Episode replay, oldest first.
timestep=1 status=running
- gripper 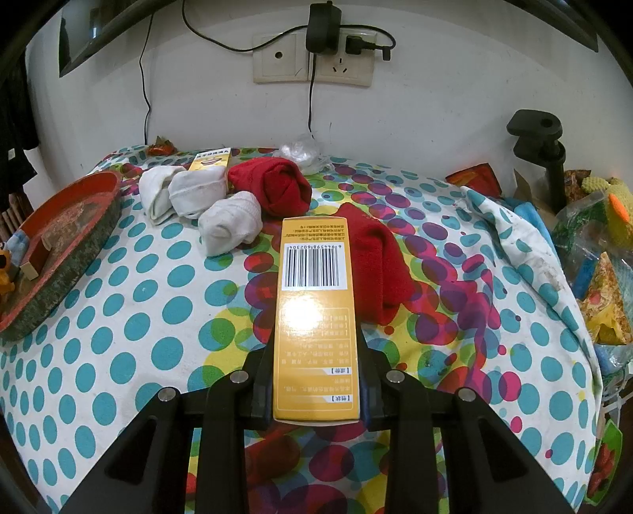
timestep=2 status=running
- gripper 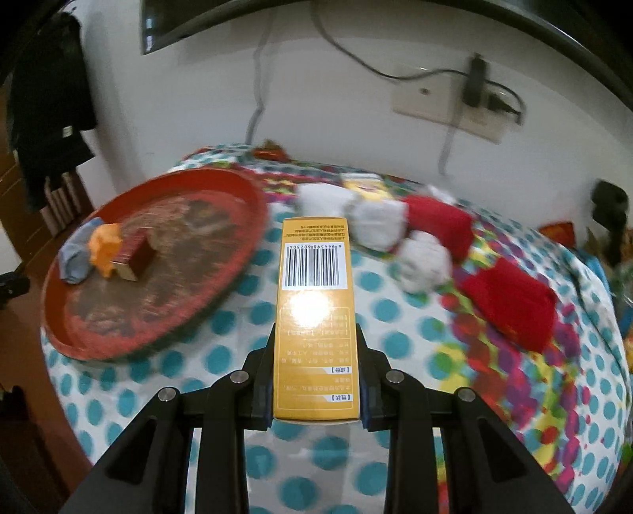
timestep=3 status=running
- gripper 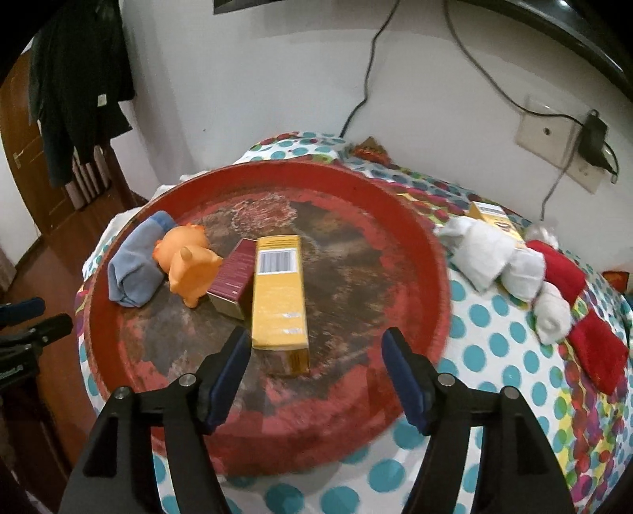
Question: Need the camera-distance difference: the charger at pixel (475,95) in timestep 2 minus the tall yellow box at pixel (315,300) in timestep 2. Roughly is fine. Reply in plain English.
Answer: About 4 inches further away.

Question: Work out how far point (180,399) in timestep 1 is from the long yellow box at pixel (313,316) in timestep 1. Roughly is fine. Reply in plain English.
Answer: That's roughly 2 inches.

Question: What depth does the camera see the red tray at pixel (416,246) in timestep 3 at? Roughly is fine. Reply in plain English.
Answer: Somewhere near 8 inches.

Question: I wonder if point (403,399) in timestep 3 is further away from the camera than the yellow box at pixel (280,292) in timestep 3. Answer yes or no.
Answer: No.

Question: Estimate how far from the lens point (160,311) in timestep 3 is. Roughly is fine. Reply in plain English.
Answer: Estimated at 7 inches.

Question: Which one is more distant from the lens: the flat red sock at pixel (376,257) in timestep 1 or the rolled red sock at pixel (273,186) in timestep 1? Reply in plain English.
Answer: The rolled red sock is further.

